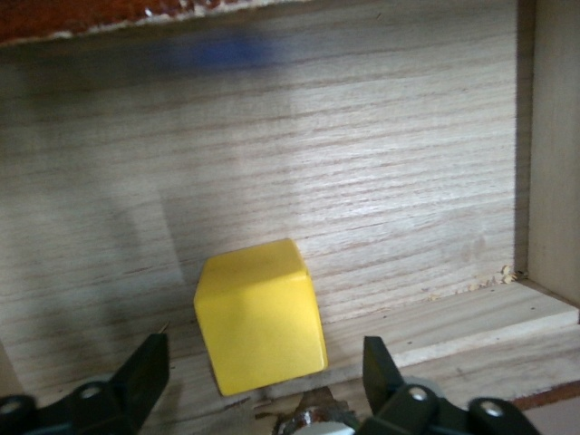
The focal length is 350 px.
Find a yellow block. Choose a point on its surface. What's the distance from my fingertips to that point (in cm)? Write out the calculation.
Where the fingertips would meet: at (269, 346), depth ≈ 16.4 cm
Yellow block: at (255, 301), depth ≈ 14.2 cm
Forward = object depth - fingertip depth = 14.2 - 16.4 = -2.2 cm
Right of the fingertips ≈ -0.4 cm
Down from the fingertips ≈ -2.6 cm
Total distance = sqrt(forward^2 + right^2 + down^2) = sqrt((-2.2)^2 + (-0.4)^2 + (-2.6)^2) = 3.4 cm
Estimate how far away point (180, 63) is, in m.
0.168
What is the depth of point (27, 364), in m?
0.188
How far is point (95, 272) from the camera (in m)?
0.184
